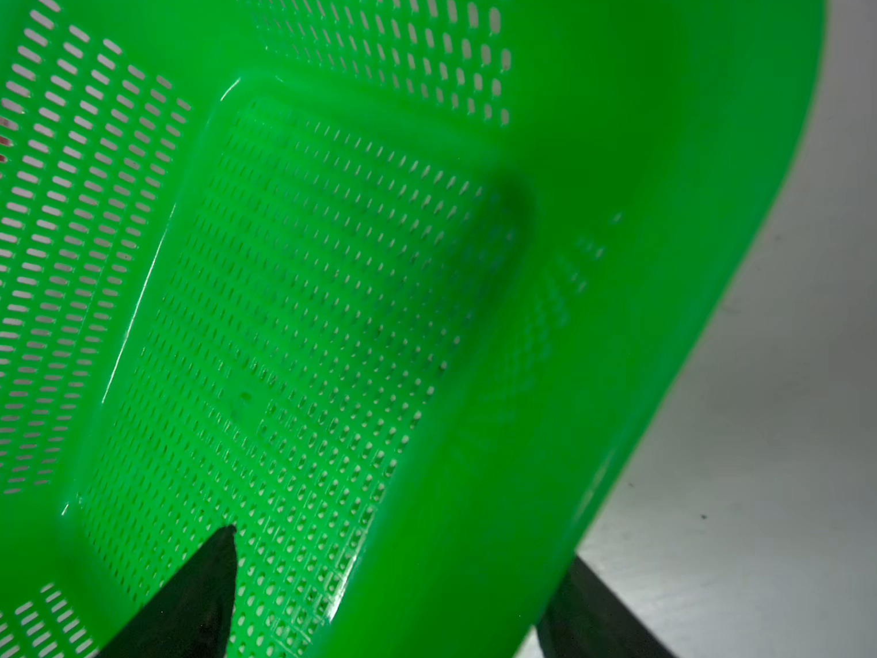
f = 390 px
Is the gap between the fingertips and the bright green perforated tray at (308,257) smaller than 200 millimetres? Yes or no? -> yes
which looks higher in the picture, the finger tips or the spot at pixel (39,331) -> the spot at pixel (39,331)
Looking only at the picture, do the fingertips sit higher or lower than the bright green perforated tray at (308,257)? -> lower
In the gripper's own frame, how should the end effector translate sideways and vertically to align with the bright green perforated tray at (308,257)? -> 40 millimetres to the left; 29 millimetres up
